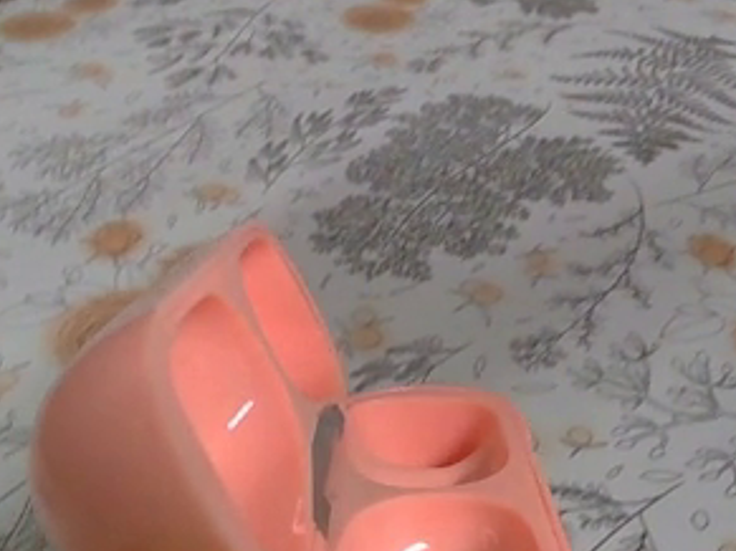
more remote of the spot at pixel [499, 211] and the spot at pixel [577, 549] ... The spot at pixel [499, 211]
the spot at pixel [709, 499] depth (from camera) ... 267 mm
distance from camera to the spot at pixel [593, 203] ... 390 mm
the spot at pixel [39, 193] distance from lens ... 390 mm
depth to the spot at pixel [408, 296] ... 339 mm
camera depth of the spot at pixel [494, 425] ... 90 mm
